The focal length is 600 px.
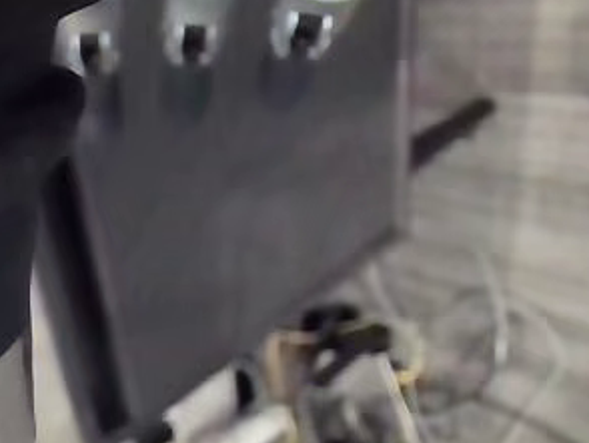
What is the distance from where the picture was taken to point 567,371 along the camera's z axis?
90.9 cm

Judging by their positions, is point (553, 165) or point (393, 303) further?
point (393, 303)

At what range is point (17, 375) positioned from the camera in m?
0.071

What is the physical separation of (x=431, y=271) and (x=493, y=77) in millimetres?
311

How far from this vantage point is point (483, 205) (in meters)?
0.863

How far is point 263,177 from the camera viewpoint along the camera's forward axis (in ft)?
1.518

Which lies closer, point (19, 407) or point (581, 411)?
point (19, 407)

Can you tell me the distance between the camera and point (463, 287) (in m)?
0.943

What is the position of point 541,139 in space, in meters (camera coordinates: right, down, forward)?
(0.274, -0.097, 0.774)

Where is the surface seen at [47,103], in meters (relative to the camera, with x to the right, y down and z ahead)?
(-0.026, -0.013, 0.060)

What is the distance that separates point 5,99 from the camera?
0.055m

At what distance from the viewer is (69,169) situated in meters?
0.318

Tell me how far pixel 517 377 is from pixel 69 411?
74.8 cm

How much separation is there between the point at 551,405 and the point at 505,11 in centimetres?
54.5

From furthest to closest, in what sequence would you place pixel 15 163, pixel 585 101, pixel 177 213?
pixel 585 101 > pixel 177 213 > pixel 15 163

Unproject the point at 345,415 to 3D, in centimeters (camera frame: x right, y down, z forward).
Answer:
(8.4, 35.0, 117.3)

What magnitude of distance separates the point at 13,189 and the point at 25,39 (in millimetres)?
16

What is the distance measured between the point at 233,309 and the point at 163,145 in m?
0.159

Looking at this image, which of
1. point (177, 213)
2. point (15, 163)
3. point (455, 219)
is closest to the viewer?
point (15, 163)

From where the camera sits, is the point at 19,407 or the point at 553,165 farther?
the point at 553,165

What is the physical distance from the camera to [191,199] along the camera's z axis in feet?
1.325

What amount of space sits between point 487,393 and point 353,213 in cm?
53.2

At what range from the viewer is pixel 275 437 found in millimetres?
1324
